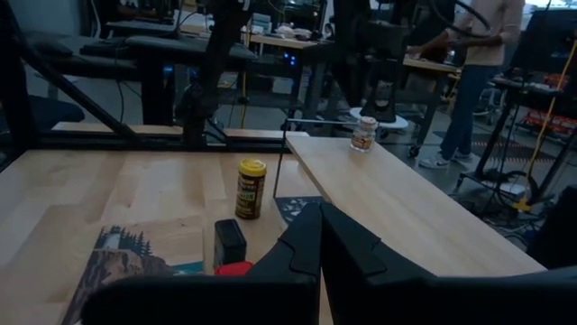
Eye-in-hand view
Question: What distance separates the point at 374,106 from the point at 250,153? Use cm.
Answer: 140.5

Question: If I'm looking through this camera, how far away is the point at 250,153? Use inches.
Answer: 32.4

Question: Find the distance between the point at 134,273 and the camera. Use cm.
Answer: 39.5

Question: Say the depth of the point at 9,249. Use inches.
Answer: 16.0

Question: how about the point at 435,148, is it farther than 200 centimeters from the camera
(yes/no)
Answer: yes

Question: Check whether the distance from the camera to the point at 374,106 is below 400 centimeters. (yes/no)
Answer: yes

